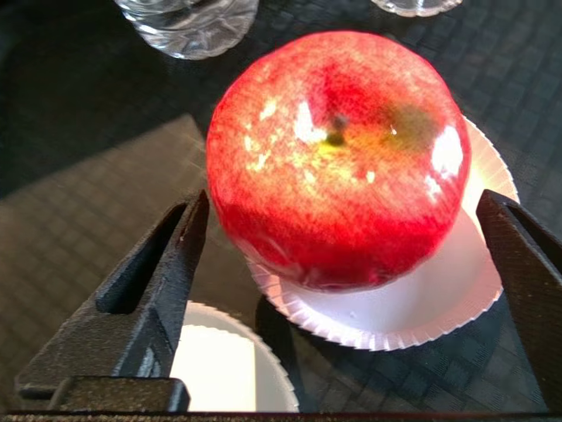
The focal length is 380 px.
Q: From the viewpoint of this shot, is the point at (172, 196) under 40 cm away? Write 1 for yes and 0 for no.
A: 1
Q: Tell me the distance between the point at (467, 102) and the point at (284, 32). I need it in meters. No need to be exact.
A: Somewhere around 0.11 m.
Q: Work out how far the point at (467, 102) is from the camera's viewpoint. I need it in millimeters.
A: The depth is 166 mm.
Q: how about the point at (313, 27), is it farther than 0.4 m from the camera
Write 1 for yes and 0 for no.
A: 0
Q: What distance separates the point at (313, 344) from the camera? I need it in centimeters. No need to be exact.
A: The point at (313, 344) sits about 16 cm away.
